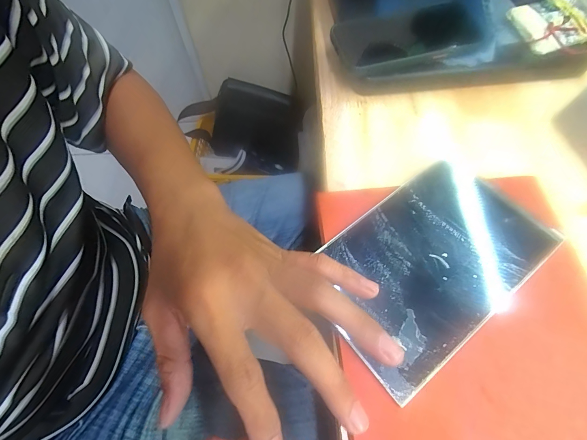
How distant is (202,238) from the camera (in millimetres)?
183

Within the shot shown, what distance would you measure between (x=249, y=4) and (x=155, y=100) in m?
0.55

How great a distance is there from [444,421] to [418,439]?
0.067 ft

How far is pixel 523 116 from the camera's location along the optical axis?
299 mm

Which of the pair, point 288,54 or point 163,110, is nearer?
point 163,110

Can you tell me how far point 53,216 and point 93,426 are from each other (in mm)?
220

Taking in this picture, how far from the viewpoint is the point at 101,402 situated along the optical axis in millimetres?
319

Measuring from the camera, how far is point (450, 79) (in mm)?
315

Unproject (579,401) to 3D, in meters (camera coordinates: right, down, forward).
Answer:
(0.182, 0.115, 0.195)

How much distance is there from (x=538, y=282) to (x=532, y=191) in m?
0.08

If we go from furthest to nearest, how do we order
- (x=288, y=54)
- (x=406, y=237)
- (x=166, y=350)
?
(x=288, y=54), (x=406, y=237), (x=166, y=350)

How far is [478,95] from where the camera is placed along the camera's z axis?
31.5 centimetres

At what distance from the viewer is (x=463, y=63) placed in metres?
0.30

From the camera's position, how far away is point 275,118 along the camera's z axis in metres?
0.88

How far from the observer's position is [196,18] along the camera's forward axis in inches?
29.46

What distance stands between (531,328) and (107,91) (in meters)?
0.40

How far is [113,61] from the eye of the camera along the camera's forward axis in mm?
296

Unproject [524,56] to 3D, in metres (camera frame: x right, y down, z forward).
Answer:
(0.231, -0.164, 0.307)

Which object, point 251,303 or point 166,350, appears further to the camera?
point 166,350

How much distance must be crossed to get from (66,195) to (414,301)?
0.28 metres

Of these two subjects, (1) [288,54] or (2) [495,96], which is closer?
(2) [495,96]

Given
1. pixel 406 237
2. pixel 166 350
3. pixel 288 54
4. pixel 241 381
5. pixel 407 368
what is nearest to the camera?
pixel 241 381

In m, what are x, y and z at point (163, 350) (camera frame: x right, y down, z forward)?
(-0.075, 0.075, 0.178)
